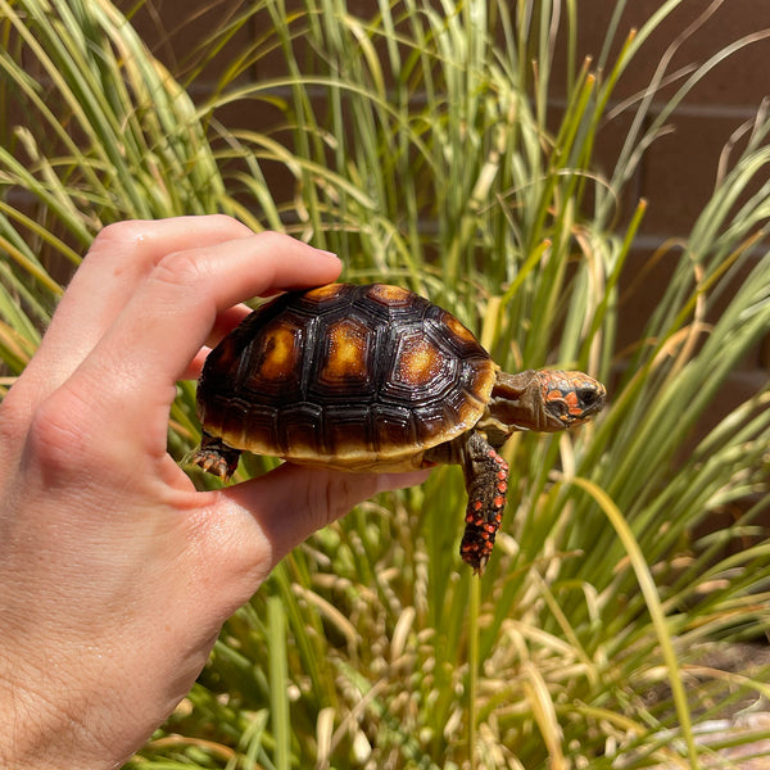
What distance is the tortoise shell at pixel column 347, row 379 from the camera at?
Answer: about 35.7 cm
